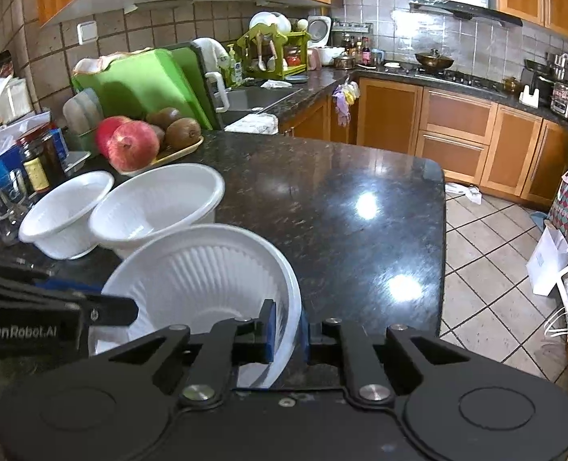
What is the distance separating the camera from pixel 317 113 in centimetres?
146.4

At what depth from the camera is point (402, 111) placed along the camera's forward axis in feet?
6.679

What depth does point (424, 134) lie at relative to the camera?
205.9 centimetres

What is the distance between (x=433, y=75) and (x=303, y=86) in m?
1.189

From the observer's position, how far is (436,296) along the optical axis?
8.58 inches

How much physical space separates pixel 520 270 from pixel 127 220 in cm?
204.7

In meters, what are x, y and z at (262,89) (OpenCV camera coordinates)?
(-0.113, -0.741, 1.458)

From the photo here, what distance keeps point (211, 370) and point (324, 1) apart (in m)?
2.455

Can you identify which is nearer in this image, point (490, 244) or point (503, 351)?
point (503, 351)

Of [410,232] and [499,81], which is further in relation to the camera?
[499,81]

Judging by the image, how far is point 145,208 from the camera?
0.292m

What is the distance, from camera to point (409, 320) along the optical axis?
0.667 feet

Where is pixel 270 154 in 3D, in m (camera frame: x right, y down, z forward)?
(-0.020, -0.113, 0.438)

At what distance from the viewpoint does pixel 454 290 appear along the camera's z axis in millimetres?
1415

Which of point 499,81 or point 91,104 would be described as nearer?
point 91,104

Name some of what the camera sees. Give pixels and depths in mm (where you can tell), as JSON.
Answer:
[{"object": "tiled floor", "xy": [494, 251], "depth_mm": 1608}, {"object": "wide bowl", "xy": [201, 267], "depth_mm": 186}, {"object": "dark granite counter", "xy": [342, 211], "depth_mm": 317}, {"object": "small bowl", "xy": [64, 215]}]

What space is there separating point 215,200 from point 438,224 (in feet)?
0.742

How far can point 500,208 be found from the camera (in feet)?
6.410
